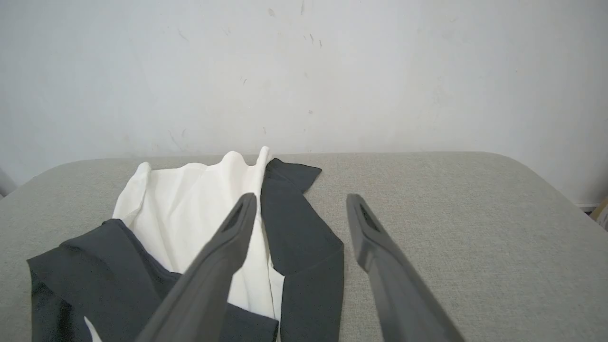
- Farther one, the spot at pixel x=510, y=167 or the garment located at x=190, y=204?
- the spot at pixel x=510, y=167
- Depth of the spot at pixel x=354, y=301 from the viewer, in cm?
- 23.2 cm
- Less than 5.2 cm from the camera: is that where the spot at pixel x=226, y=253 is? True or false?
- false
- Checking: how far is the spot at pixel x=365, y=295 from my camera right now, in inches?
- 9.3 in
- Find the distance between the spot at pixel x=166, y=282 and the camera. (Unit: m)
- 0.241 m
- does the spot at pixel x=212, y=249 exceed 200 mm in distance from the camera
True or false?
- false
